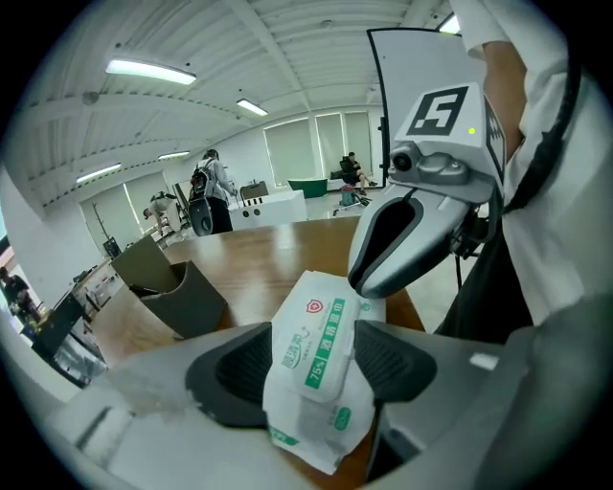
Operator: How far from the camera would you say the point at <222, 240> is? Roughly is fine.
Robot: 0.5 m.
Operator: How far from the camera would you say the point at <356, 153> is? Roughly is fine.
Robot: 3.7 m.
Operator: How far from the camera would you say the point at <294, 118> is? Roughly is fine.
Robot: 3.4 m.
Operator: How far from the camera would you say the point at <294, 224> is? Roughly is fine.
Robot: 0.5 m.
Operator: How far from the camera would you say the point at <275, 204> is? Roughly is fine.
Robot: 2.0 m.
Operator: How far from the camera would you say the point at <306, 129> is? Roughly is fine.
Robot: 3.6 m.
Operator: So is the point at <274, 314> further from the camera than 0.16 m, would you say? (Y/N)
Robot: Y
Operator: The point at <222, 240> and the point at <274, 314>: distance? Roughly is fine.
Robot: My estimate is 0.4 m.
